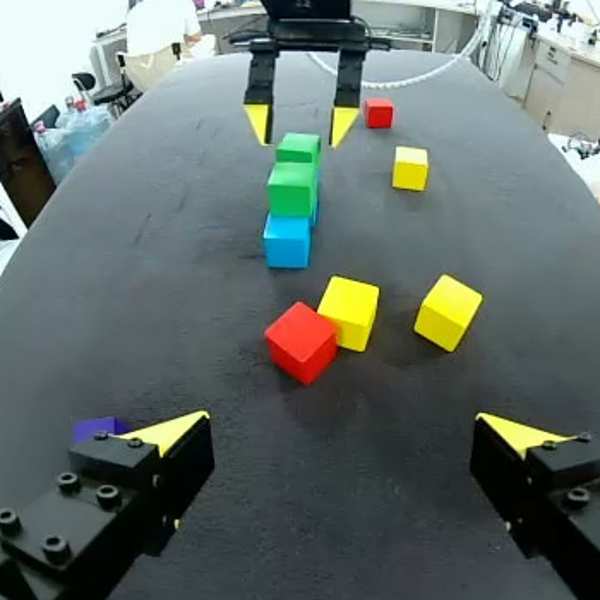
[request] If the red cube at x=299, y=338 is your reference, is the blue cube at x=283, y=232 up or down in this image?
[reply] Up.
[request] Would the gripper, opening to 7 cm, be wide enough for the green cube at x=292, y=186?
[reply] Yes.
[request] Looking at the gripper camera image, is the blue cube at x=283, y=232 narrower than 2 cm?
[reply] No.
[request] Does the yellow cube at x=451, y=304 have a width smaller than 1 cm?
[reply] No.
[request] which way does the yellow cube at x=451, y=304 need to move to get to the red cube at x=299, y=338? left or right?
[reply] Left.
